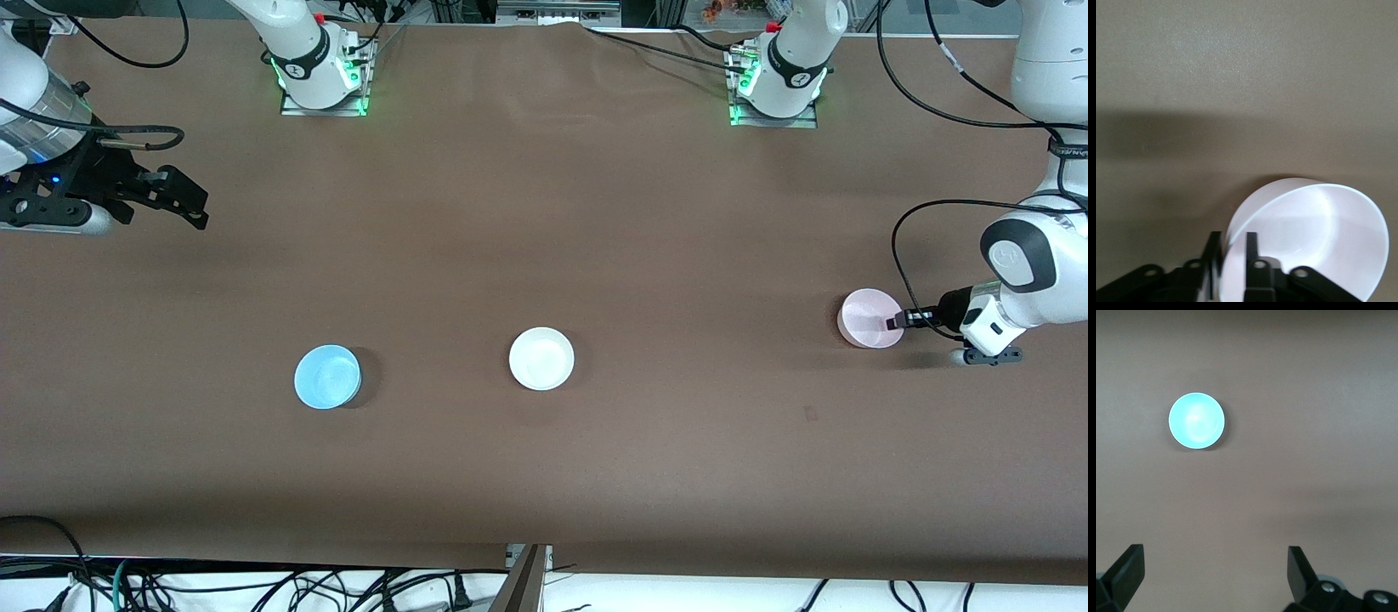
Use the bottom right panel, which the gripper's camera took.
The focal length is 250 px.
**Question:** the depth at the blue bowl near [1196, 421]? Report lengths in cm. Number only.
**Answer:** 56.0

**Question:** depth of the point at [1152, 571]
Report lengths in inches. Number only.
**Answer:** 22.9

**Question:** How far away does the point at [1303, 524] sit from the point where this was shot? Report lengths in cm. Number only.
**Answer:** 59.6

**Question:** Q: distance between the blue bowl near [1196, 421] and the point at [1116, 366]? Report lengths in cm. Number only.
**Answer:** 22.3

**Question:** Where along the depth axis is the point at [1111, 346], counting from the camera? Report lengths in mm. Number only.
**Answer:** 540

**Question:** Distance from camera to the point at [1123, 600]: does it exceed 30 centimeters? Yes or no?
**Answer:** No

